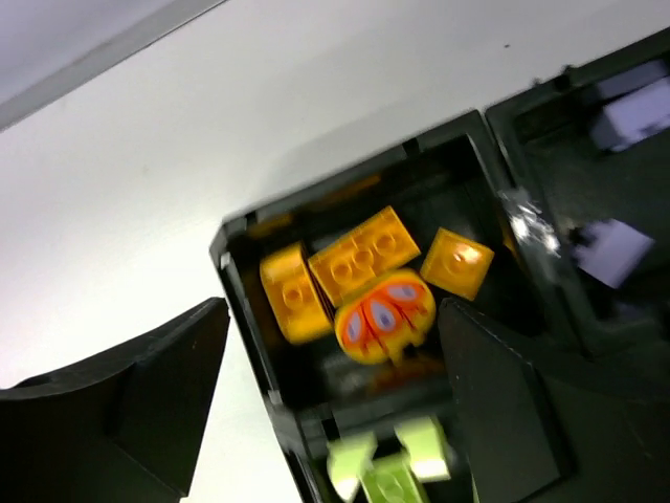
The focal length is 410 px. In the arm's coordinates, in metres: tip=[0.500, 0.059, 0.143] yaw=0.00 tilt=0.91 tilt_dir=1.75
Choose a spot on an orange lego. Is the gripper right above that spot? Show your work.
Orange lego: pixel (380, 245)
Going straight down, the gripper lands at: (371, 289)
Gap right in the picture ~ 0.004 m
Gap up in the picture ~ 0.026 m
Picture right, in the arm's axes = (cos(yaw), sin(yaw)) = (cos(0.00), sin(0.00)) = (1.000, 0.000)
Picture up, in the arm's axes = (-sin(yaw), cos(yaw)) = (0.000, 1.000)
Move = gap right * picture right + gap up * picture up = 0.004 * (1.000, 0.000) + 0.026 * (0.000, 1.000) = (0.004, 0.026) m
New position = tip + move = (0.500, 0.059) + (0.004, 0.026) = (0.504, 0.085) m
Length of the move = sqrt(0.004**2 + 0.026**2) = 0.026 m
Lined up (within 0.02 m)? 0.026 >= 0.02, so no
